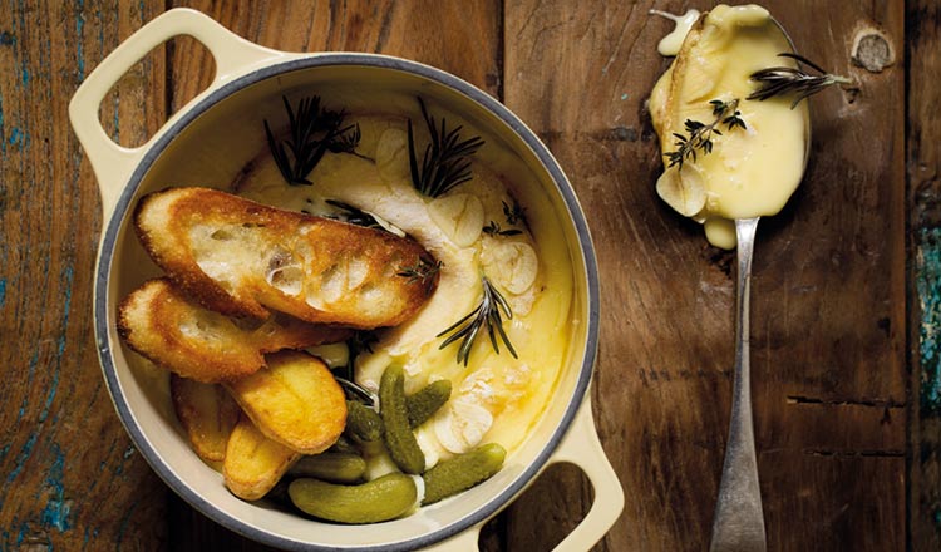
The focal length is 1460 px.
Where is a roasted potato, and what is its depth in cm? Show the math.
Pixel: (294, 402)
Endpoints: (249, 375), (341, 429)
Apparent size = sqrt((341 - 249)^2 + (429 - 375)^2) = 107 px
Real size: about 4.2 cm
Distance from the camera = focal length * real size / apparent size = 1460 * 4.2 / 107 = 57.3 cm
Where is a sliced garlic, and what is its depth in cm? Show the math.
Pixel: (458, 217)
Endpoints: (437, 198), (479, 235)
Apparent size = sqrt((479 - 437)^2 + (235 - 198)^2) = 56 px
Real size: about 2.3 cm
Distance from the camera = focal length * real size / apparent size = 1460 * 2.3 / 56 = 60.0 cm
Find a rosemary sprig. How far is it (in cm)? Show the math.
Pixel: (441, 157)
Endpoints: (437, 196), (442, 117)
Apparent size = sqrt((442 - 437)^2 + (196 - 117)^2) = 79 px
Real size: about 3.3 cm
Distance from the camera = focal length * real size / apparent size = 1460 * 3.3 / 79 = 61.0 cm
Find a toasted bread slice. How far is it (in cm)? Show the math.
Pixel: (280, 259)
Endpoints: (134, 223), (428, 294)
Apparent size = sqrt((428 - 134)^2 + (294 - 223)^2) = 302 px
Real size: about 11.7 cm
Distance from the camera = focal length * real size / apparent size = 1460 * 11.7 / 302 = 56.6 cm
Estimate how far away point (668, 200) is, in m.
0.622
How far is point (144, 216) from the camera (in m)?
0.552
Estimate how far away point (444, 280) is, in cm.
60.7
